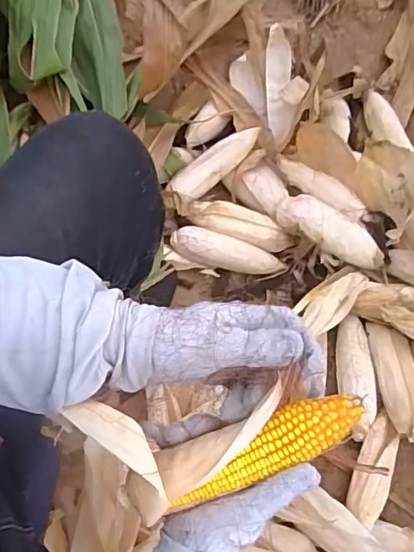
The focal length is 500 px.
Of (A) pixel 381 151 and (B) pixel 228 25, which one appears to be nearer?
(A) pixel 381 151

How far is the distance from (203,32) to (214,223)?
1.055 ft

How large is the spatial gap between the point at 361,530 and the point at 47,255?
1.920 feet

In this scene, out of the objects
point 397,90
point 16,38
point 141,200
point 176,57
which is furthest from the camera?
point 397,90

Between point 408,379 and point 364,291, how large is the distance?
16.2cm

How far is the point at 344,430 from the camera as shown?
38.3cm

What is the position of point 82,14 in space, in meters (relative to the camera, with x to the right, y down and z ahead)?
(-0.224, -0.449, 0.978)

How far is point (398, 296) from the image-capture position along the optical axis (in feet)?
2.858

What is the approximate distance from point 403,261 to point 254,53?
1.474ft

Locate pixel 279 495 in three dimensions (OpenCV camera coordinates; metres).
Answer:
(0.058, 0.172, 0.372)

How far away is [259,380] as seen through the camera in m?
0.412

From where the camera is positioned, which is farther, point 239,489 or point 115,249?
point 115,249

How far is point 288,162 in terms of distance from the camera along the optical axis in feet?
3.096

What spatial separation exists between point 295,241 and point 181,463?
2.036 feet

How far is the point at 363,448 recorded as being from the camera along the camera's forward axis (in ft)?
2.676

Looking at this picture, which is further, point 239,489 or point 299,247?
point 299,247

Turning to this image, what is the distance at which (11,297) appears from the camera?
0.373 meters

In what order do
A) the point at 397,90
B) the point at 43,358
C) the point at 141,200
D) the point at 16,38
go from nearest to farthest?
the point at 43,358 → the point at 141,200 → the point at 16,38 → the point at 397,90

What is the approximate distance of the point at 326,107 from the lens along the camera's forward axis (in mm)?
1030

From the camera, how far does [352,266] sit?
3.008 ft

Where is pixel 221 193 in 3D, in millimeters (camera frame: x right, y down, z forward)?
(24, -143, 979)

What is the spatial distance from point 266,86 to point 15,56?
436mm

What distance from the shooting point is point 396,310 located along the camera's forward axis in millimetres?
828
